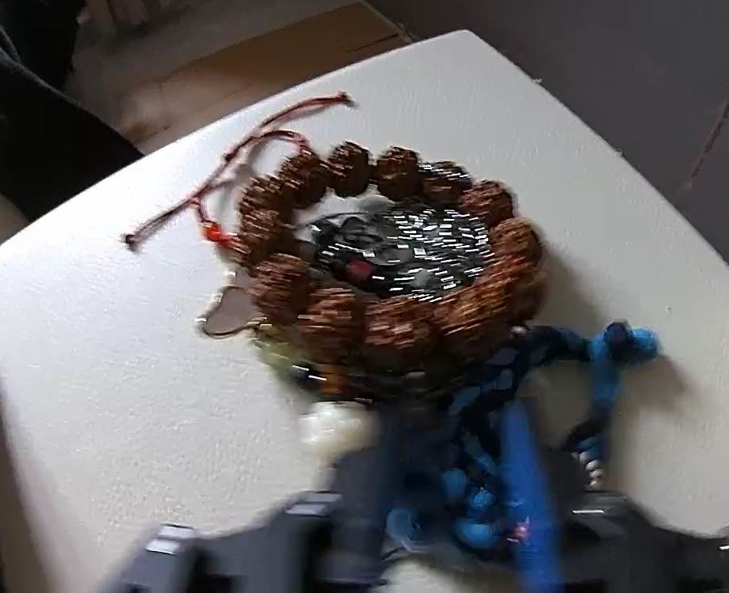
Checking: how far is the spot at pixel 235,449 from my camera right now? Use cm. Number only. 13.7
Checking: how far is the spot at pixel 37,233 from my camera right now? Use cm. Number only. 19.5
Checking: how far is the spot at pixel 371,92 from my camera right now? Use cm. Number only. 20.7
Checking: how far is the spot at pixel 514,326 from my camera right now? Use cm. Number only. 12.6
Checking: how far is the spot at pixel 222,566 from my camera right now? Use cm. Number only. 7.1
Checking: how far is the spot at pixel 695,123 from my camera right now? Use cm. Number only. 43.8
